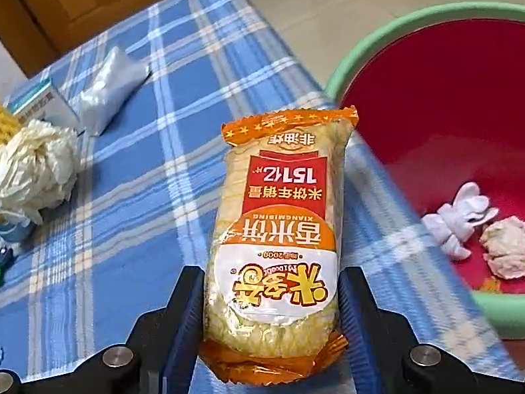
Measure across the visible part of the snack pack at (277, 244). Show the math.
Actual size ≈ 3.6 cm
Endpoints: (213, 241), (339, 247)
Size in pixels = √((339 − 213)² + (247 − 241)²) = 126 px
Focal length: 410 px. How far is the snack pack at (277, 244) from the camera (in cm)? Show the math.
Depth = focal length × actual size ÷ size in pixels = 410 × 3.6 ÷ 126 = 11.7 cm
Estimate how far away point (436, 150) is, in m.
0.364
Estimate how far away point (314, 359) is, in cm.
10.6
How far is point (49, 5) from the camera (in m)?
1.689
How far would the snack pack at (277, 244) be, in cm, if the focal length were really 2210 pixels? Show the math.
Depth = focal length × actual size ÷ size in pixels = 2210 × 3.6 ÷ 126 = 63.1 cm
